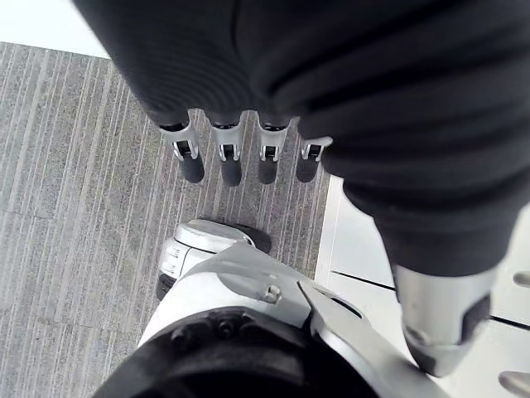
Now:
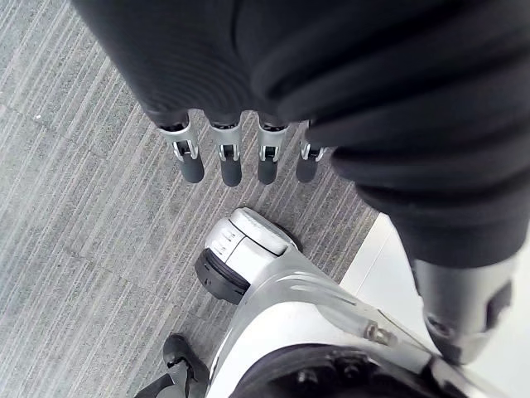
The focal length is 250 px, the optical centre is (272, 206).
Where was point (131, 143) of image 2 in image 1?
[73, 196]
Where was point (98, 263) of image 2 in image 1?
[75, 322]
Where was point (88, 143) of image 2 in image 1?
[31, 210]
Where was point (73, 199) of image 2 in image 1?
[32, 268]
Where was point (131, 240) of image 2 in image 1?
[101, 288]
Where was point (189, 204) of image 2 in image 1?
[147, 234]
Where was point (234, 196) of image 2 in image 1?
[188, 212]
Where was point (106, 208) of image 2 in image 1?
[67, 266]
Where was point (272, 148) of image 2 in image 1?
on the gripper
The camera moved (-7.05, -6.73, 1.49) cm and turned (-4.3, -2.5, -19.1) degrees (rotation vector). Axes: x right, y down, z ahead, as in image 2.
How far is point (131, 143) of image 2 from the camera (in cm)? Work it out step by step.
In image 1: (73, 196)
Lens distortion: small
With the camera's turn undone = (73, 196) rotated by (4.3, 2.5, 19.1) degrees = (104, 116)
Disparity in x = 104 - 131 = -27 px
Pixels from centre = 104 - 272 = -168 px
Depth = (focal length * move right - pixels from centre * move ahead) / disparity = (250 * (-7.05) - (-168) * 1.49) / (-27) = (-1762.5 - (-250.32)) / (-27) = -1512.18 / (-27) = 56.0 cm
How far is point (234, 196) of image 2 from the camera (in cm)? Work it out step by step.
In image 1: (188, 212)
Lens distortion: small
With the camera's turn undone = (188, 212) rotated by (4.3, 2.5, 19.1) degrees = (205, 168)
Disparity in x = 205 - 234 = -29 px
Pixels from centre = 205 - 272 = -67 px
Depth = (focal length * move right - pixels from centre * move ahead) / disparity = (250 * (-7.05) - (-67) * 1.49) / (-29) = (-1762.5 - (-99.83)) / (-29) = -1662.67 / (-29) = 57.3 cm
